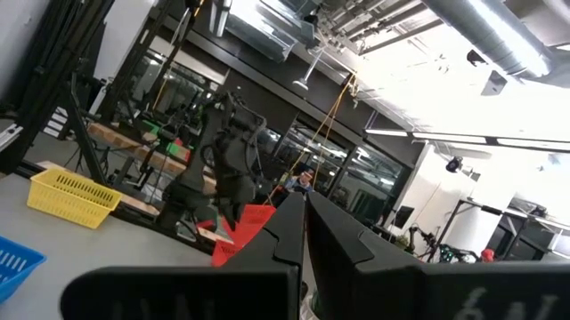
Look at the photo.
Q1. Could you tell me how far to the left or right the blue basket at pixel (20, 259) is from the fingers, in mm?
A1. left: 329

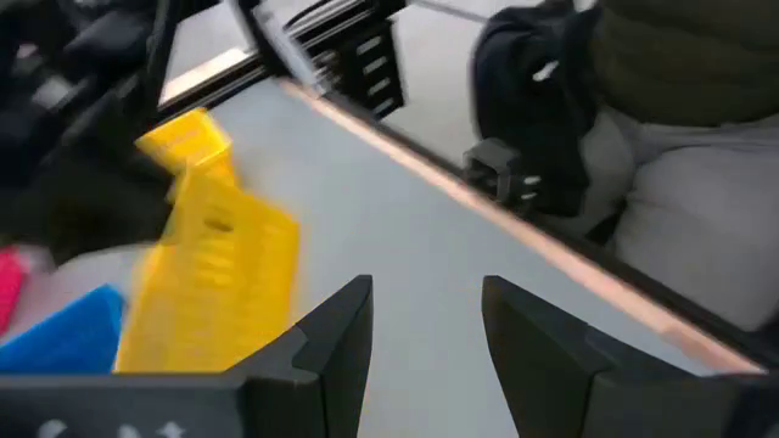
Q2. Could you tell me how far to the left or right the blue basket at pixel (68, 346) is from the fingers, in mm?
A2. left: 279

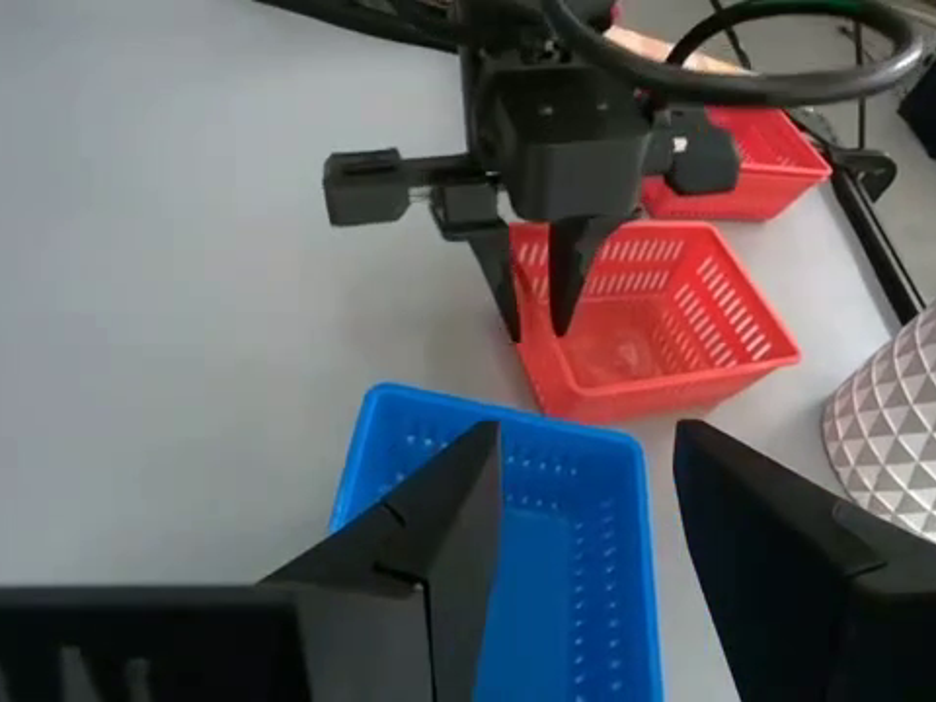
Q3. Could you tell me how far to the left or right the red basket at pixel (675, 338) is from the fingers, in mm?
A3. right: 72

